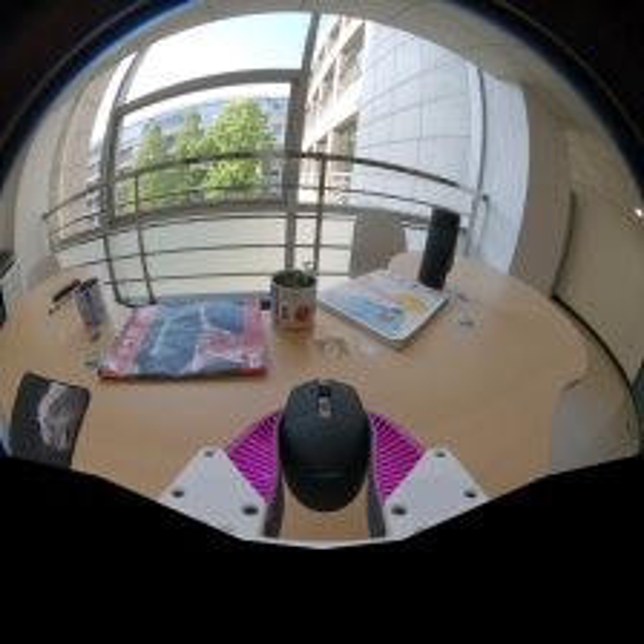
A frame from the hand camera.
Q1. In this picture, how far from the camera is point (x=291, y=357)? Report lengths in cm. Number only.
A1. 35.8

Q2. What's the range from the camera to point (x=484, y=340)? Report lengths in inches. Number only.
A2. 17.2

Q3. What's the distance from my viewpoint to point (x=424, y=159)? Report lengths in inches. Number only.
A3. 84.9

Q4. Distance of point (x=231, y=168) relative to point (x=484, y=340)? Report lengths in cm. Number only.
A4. 167.0

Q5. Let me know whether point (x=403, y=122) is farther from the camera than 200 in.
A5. no

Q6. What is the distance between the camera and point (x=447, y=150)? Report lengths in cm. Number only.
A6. 183.7

